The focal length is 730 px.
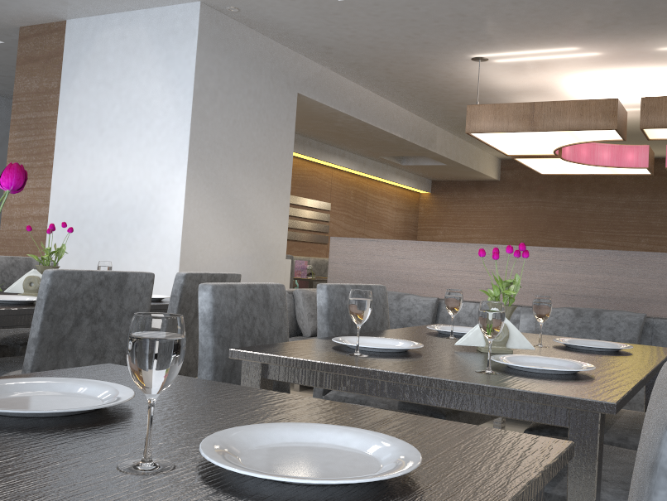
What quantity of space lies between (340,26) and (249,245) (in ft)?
5.69

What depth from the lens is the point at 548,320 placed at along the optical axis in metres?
4.38

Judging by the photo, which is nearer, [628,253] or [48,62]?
[628,253]

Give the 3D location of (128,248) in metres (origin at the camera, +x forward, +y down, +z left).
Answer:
(5.06, -0.02, 1.40)

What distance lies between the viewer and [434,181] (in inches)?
447

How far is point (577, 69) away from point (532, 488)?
5665 millimetres

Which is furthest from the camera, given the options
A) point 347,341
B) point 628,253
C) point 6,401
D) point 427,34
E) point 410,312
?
point 427,34

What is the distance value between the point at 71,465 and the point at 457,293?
1504mm

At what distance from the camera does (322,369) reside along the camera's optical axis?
145cm

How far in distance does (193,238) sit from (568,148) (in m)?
3.71

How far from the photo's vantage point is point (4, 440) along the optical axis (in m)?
0.75

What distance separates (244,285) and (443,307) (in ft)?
10.2

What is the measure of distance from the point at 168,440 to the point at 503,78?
19.5ft

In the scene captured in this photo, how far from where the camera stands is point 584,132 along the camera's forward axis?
17.7 feet

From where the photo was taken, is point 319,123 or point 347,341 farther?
point 319,123

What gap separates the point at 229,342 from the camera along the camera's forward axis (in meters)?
1.78

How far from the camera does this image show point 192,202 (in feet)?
16.1

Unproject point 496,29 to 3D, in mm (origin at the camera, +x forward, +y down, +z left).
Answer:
(4969, -1531, -1127)

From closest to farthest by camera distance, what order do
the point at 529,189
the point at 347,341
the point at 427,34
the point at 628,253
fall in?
the point at 347,341 → the point at 628,253 → the point at 427,34 → the point at 529,189

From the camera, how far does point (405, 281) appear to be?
16.9ft

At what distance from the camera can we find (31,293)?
8.63ft

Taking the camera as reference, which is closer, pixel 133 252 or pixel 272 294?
pixel 272 294

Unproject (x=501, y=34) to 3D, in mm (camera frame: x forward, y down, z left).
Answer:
(5066, -1526, -1184)
